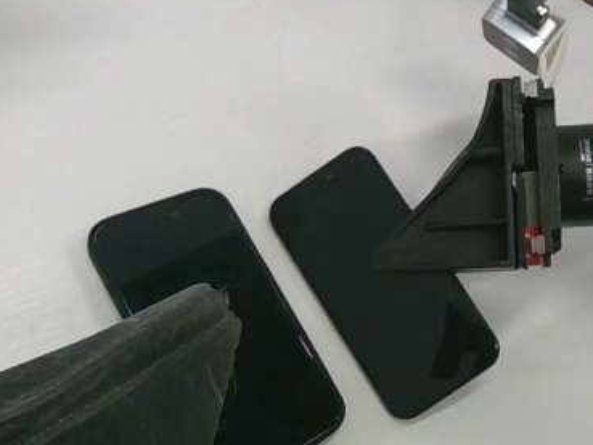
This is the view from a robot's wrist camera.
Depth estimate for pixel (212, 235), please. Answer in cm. Around 39.5 cm
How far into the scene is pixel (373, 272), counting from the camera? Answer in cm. Around 41.6 cm
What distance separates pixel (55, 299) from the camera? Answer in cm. Around 36.8 cm
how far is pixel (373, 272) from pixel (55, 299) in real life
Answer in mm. Around 166 mm
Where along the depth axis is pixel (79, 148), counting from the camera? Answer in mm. Around 409 mm
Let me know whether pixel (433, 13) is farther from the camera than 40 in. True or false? False
